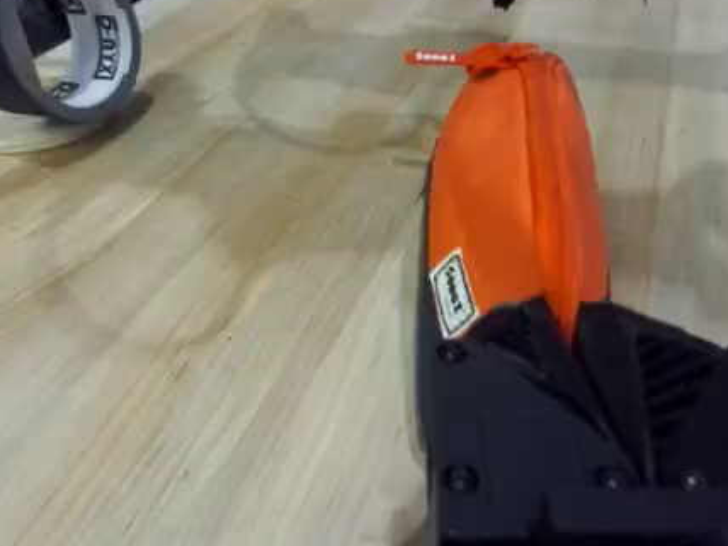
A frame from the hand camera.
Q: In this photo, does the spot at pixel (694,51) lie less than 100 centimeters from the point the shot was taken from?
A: Yes.
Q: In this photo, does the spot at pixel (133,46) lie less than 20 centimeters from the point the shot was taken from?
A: No.
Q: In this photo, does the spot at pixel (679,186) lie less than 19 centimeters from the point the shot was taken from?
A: No.
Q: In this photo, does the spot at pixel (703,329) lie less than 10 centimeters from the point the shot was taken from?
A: No.
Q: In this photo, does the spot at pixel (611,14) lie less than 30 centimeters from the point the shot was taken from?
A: No.
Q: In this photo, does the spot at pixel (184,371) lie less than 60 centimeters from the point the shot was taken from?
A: Yes.
